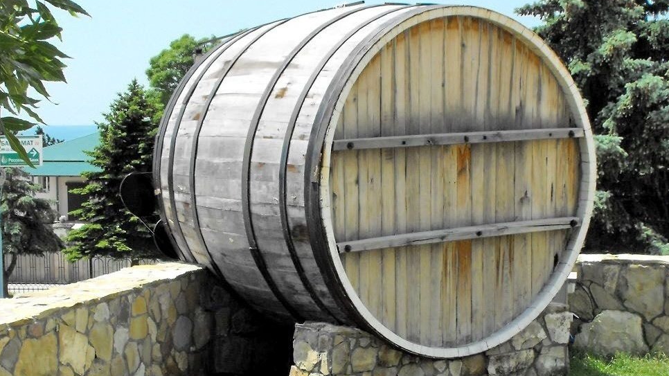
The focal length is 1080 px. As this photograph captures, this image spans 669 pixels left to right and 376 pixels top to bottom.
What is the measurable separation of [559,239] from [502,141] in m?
0.94

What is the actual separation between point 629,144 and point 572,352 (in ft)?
21.9

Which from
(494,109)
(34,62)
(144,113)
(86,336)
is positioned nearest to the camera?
(34,62)

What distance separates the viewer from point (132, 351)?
677cm

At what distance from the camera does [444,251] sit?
23.5 ft

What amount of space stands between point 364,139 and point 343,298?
0.96 metres

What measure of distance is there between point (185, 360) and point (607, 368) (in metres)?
3.30

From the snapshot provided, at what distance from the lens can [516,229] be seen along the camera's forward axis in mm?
7419

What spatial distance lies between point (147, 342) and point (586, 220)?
10.6 feet

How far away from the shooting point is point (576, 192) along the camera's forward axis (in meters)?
7.87

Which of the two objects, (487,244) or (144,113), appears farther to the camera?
(144,113)

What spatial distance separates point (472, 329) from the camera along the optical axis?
7.35 metres

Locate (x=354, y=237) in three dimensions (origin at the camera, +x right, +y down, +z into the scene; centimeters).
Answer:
(12, 30, 667)

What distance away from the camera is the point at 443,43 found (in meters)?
7.04

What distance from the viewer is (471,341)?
7.32 metres

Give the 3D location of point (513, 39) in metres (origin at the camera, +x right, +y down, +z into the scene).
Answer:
(1.23, -1.02, 7.40)

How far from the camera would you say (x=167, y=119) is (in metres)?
7.77

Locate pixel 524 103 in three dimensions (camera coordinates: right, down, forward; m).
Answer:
(1.33, -0.59, 7.54)

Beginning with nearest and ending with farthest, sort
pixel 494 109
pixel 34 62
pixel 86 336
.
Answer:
pixel 34 62, pixel 86 336, pixel 494 109

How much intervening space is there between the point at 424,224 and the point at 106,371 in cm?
218

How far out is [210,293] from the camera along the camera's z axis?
25.7ft

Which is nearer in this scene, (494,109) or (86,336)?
(86,336)

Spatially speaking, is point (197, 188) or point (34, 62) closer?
point (34, 62)
